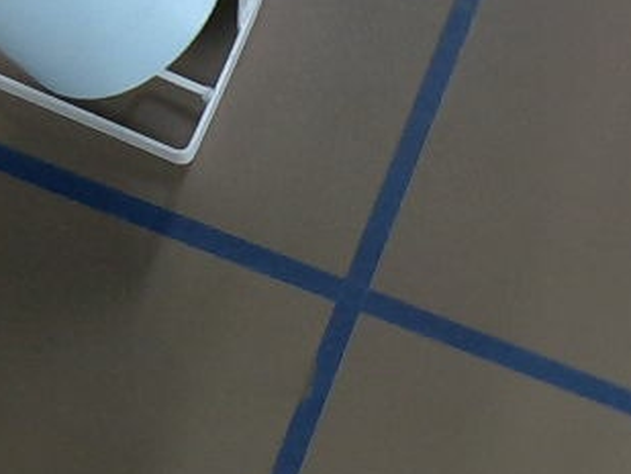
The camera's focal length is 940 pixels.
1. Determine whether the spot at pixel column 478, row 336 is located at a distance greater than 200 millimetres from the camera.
yep
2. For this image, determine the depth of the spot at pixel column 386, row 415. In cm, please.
36.1 centimetres
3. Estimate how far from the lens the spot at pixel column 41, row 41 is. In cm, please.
26.7 centimetres
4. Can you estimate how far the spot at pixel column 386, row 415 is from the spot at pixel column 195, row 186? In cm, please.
11.5 centimetres
